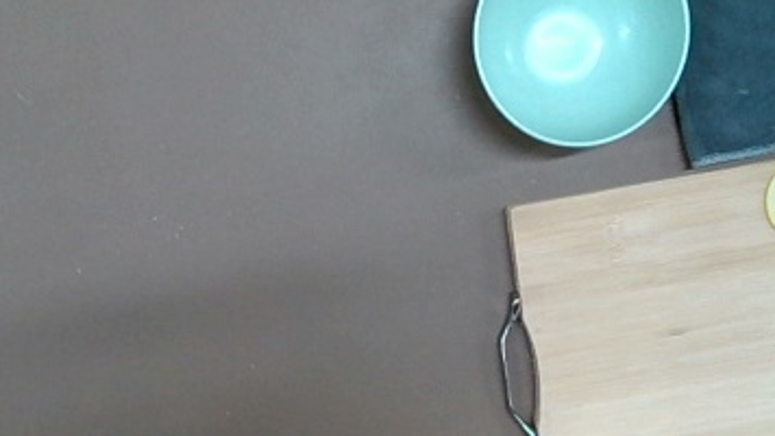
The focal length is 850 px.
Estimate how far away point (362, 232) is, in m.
0.582
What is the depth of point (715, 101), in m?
0.566
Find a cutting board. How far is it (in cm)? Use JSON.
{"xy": [697, 336], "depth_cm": 59.0}
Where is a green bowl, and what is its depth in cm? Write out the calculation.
Position in the image: (580, 27)
Opposite edges: (475, 33), (689, 33)
Apparent size = 689 - 475 = 214 px
True size: about 13.0 cm
Depth = focal length * true size / apparent size = 850 * 13.0 / 214 = 51.6 cm
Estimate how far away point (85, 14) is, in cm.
54.9
